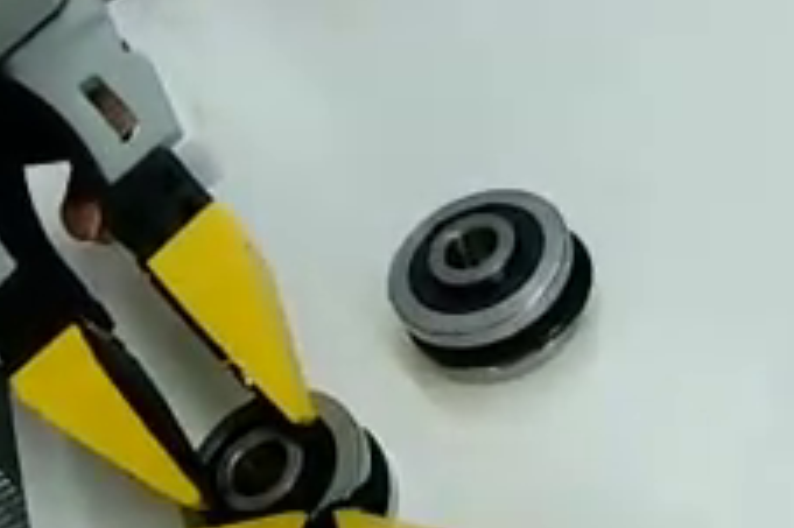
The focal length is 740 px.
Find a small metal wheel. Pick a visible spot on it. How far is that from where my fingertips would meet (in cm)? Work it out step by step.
Where the fingertips would meet: at (316, 505), depth ≈ 12.5 cm
Small metal wheel: at (491, 277), depth ≈ 14.8 cm
Forward = object depth - fingertip depth = 14.8 - 12.5 = 2.3 cm
Right of the fingertips ≈ 3.7 cm
Down from the fingertips ≈ -3.9 cm
Total distance = √(forward² + right² + down²) = √(2.3² + 3.7² + (-3.9)²) = 5.8 cm
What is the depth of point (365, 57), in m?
0.300
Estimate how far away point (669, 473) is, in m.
0.115
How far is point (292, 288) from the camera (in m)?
0.211
